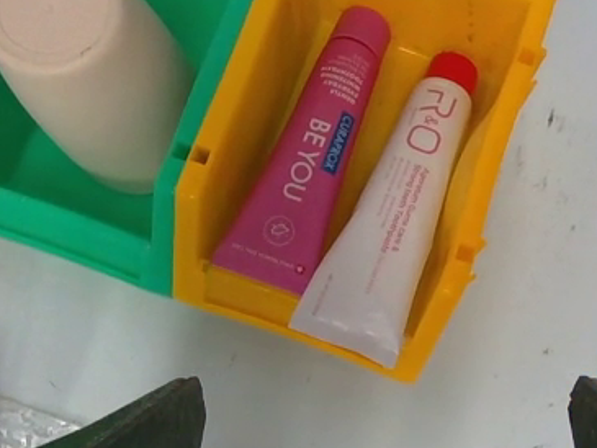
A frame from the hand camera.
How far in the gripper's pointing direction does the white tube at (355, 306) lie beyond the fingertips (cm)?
9.8 centimetres from the fingertips.

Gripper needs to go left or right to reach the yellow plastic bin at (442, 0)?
From what I can see, right.

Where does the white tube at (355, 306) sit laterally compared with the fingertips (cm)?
Maybe 1.4 centimetres left.

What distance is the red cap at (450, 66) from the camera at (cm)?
31.6 centimetres.

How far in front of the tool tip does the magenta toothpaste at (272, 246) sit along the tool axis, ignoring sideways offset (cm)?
About 12.4 centimetres.

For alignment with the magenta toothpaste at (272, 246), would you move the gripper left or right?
Pretty sure it's left.

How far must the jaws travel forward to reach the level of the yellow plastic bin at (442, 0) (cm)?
21.5 centimetres more.

